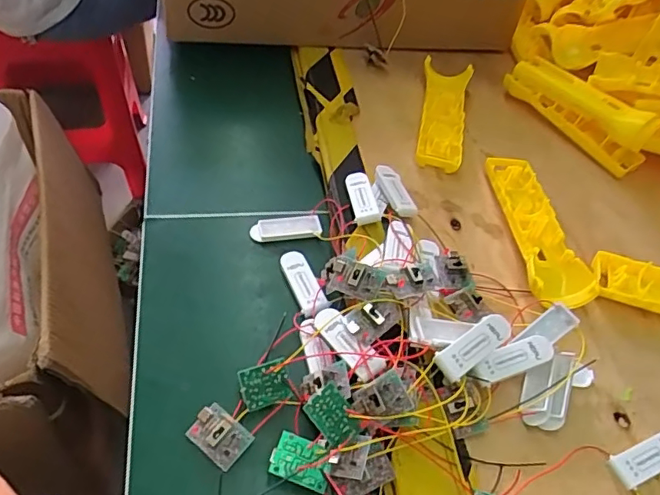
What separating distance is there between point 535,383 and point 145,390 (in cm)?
26.6

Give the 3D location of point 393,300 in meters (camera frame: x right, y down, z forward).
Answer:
(0.044, 0.037, 0.377)

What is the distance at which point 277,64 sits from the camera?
60.5cm

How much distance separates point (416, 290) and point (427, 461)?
11.1 centimetres

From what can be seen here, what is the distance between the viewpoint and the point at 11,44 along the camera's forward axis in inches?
43.22

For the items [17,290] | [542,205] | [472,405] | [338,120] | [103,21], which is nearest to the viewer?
[472,405]

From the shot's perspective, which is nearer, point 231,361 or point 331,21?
point 231,361

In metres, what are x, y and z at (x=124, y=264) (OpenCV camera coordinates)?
(-0.468, 0.039, 1.235)

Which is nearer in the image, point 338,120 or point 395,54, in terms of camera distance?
point 338,120

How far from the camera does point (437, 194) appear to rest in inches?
19.03

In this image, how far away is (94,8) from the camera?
1.05 metres

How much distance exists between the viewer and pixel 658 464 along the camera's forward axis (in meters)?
0.34

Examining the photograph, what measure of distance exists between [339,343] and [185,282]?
0.13 metres

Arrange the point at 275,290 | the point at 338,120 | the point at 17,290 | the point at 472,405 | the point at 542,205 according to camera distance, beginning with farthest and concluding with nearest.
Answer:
the point at 17,290 → the point at 338,120 → the point at 542,205 → the point at 275,290 → the point at 472,405

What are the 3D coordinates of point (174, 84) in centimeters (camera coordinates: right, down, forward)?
(-16.7, -17.5, 58.6)

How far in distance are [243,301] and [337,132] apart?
20.7 cm

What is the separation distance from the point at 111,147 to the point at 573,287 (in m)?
1.22

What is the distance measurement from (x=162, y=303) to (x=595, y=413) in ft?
1.03

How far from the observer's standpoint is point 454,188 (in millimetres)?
495

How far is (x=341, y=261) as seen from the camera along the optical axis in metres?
0.39

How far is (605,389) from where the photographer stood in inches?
14.90

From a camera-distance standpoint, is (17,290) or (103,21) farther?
(103,21)

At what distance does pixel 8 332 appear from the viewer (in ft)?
2.29
